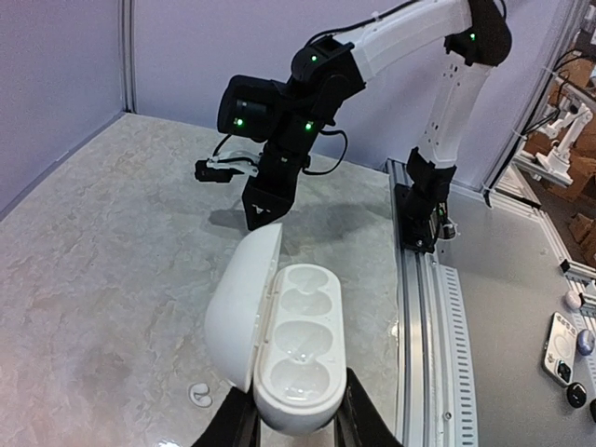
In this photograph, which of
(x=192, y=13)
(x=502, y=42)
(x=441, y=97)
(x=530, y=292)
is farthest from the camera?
(x=192, y=13)

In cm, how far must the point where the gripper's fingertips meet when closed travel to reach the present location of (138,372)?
31.3

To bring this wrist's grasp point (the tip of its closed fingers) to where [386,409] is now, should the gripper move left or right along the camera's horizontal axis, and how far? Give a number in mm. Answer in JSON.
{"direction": "right", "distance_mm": 112}

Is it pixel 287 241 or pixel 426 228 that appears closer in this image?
pixel 287 241

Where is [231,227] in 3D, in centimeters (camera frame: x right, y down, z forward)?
(-10.4, 1.4, 51.3)

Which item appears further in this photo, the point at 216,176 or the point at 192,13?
the point at 192,13

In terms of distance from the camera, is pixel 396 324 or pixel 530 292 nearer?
pixel 396 324

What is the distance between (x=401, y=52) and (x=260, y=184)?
0.245m

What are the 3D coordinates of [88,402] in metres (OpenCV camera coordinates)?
(-0.236, 0.209, 0.267)

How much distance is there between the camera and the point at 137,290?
39.2cm

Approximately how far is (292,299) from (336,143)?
2.417ft

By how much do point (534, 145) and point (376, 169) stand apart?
0.870m

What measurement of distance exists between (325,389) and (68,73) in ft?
2.509

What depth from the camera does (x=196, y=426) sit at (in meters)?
0.284

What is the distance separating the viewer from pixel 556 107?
590 mm

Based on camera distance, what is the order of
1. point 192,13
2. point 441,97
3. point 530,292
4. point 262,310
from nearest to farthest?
point 262,310
point 441,97
point 530,292
point 192,13

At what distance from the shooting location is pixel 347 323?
42.0 cm

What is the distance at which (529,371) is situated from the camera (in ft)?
1.275

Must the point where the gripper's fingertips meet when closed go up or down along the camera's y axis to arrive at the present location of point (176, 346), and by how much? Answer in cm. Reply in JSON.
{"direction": "down", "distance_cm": 10.3}

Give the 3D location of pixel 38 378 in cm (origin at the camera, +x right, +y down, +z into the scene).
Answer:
(-31.1, 19.3, 26.3)

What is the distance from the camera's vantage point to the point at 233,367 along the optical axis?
0.068 m

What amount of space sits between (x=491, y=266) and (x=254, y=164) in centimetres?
50.7

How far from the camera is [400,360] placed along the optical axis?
1.268 ft

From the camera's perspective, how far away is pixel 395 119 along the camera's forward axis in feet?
2.351

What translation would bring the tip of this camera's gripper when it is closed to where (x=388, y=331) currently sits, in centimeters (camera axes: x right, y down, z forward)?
(13.3, 10.6, 32.7)

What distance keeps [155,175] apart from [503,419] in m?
0.726

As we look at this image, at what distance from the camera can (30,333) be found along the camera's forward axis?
0.978 feet
